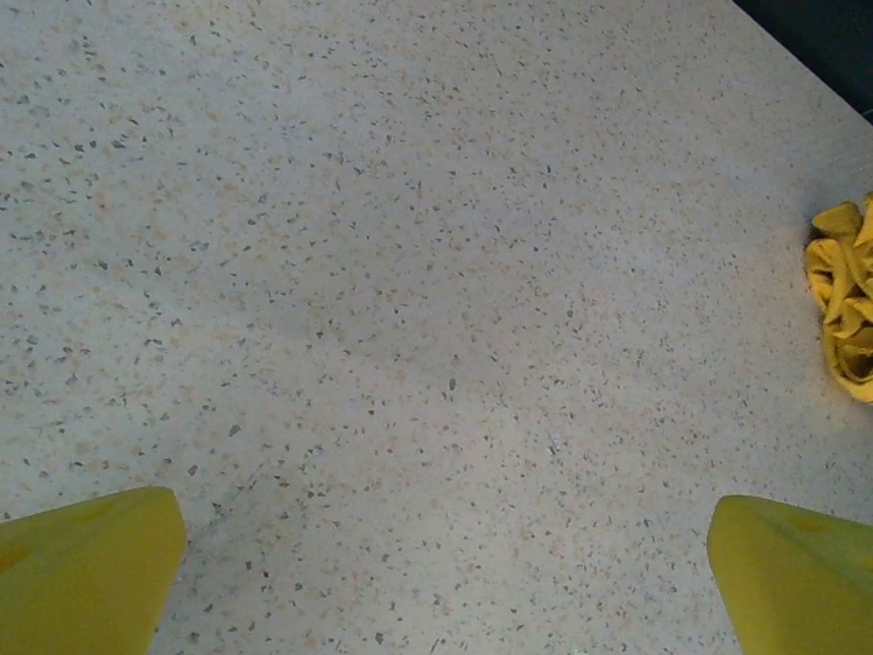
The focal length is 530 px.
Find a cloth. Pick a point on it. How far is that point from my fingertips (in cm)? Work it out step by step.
Where the fingertips would meet: pixel (443, 522), depth ≈ 9.3 cm
Cloth: pixel (840, 249), depth ≈ 40.6 cm
Ahead = object depth - fingertip depth = 40.6 - 9.3 = 31.3 cm
Right of the fingertips ≈ 31.1 cm
Down from the fingertips ≈ -9.4 cm
Straight-line distance = sqrt(ahead^2 + right^2 + down^2) = sqrt(31.3^2 + 31.1^2 + (-9.4)^2) = 45.1 cm
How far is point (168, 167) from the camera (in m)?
0.200
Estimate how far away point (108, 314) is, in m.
0.180
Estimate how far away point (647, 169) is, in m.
0.346
